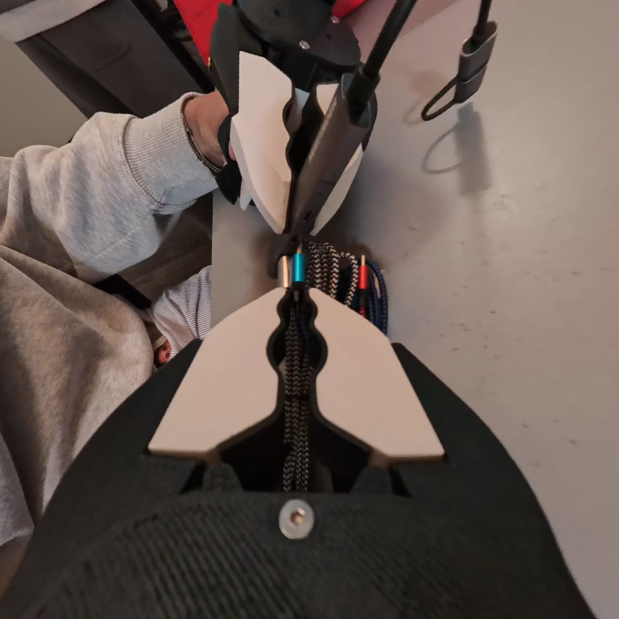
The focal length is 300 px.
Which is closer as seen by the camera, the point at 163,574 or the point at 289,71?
the point at 163,574

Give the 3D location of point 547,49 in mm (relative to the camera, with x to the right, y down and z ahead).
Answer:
(143, -156, 188)

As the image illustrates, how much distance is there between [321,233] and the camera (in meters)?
0.220

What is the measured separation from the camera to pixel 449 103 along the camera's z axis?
0.672 ft

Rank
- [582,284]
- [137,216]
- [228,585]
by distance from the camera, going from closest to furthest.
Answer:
[228,585]
[582,284]
[137,216]

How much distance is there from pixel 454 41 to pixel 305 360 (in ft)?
0.847

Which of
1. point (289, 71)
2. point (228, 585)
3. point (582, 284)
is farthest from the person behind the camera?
point (289, 71)

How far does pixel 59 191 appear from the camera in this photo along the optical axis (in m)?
0.300

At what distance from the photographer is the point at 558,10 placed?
0.194m

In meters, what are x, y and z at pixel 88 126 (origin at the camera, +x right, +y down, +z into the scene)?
(-0.216, -0.178, 0.288)

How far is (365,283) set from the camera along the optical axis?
158 mm

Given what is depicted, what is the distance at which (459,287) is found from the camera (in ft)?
0.529

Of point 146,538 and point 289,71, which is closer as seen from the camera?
point 146,538

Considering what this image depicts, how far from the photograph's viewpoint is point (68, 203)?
293mm

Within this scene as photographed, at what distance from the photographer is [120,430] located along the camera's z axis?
0.067 metres

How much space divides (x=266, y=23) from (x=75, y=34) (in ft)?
2.697

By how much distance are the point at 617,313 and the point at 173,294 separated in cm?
41.8

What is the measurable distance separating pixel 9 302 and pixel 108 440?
0.971ft

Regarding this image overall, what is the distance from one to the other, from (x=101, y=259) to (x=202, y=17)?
260mm

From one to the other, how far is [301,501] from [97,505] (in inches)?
1.46

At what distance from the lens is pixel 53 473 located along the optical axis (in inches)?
9.72

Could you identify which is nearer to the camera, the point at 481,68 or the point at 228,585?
the point at 228,585

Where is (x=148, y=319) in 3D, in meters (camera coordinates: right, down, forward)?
(-0.222, 0.014, 0.410)
